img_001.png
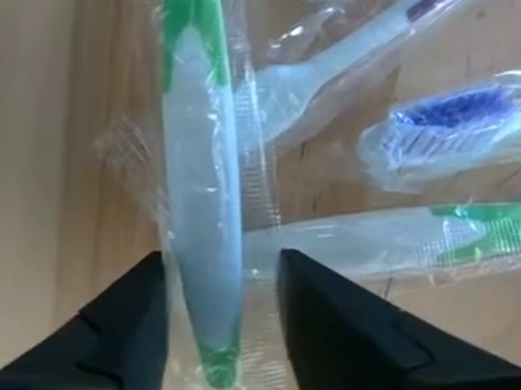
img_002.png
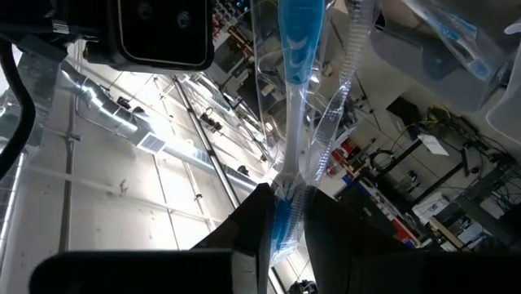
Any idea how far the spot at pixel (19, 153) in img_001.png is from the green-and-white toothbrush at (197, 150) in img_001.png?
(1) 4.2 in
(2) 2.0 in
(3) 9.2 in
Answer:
2
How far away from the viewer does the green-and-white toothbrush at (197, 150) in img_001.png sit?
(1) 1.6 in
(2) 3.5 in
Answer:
2
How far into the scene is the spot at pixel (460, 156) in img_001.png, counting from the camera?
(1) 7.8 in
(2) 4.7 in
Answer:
2
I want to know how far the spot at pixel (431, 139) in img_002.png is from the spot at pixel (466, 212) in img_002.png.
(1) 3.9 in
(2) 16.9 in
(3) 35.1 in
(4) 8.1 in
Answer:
3
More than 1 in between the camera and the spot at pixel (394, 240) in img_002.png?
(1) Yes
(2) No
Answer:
1
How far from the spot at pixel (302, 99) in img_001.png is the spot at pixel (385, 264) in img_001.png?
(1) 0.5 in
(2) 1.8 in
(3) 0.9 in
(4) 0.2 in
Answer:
2
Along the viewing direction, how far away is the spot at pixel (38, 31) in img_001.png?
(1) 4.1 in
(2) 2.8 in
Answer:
1
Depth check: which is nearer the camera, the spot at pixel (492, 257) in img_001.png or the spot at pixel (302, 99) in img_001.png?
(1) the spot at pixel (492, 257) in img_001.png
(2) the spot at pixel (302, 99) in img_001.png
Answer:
2
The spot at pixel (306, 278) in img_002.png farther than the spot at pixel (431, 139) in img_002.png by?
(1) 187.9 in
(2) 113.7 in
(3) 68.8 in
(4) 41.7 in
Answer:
4
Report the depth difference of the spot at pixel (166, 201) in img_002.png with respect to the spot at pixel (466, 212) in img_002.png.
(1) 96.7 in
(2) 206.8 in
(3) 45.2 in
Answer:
3
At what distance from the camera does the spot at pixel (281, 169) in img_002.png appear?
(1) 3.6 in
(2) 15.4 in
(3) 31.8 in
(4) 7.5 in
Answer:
1
